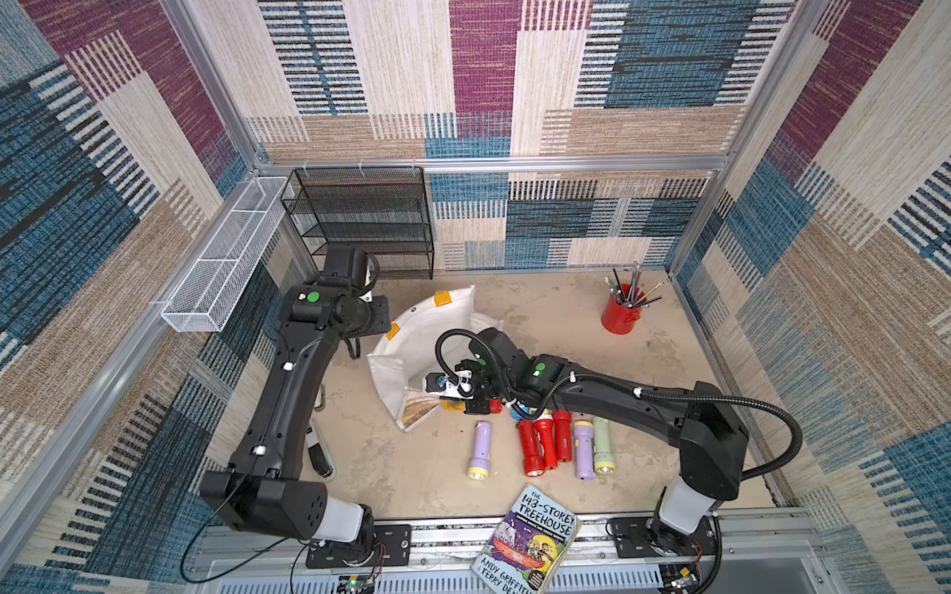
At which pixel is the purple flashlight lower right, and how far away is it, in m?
(584, 436), 0.858 m
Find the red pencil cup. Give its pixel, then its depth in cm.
(620, 313), 101.0 cm
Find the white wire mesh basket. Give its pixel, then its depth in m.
(249, 226), 0.861 m
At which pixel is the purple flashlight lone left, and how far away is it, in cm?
(482, 430), 87.7 cm
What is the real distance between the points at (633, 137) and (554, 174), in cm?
20.7
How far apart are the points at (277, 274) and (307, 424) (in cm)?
74.0
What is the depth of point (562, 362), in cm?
59.7
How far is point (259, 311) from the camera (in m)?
0.969
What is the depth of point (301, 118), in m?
0.870
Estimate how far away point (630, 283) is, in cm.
103.5
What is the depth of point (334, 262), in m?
0.555
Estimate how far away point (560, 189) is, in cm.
105.0
